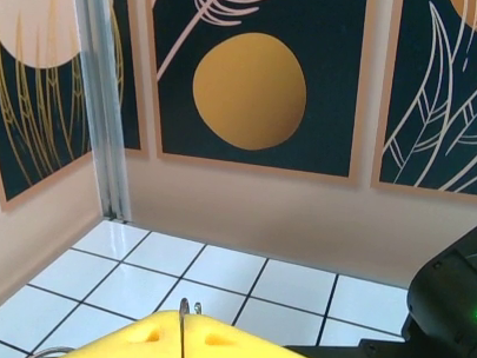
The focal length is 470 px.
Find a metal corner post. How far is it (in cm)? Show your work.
Position in the image: (94, 48)
Opposite edges: (80, 54), (113, 50)
Size in the image = sqrt((113 - 80)^2 + (54 - 50)^2) = 33 px
Real size: about 5.4 cm
Distance = focal length * real size / size in the image = 470 * 5.4 / 33 = 76.9 cm
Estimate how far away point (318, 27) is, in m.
0.623
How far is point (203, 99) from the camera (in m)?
0.741
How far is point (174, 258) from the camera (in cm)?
70.9
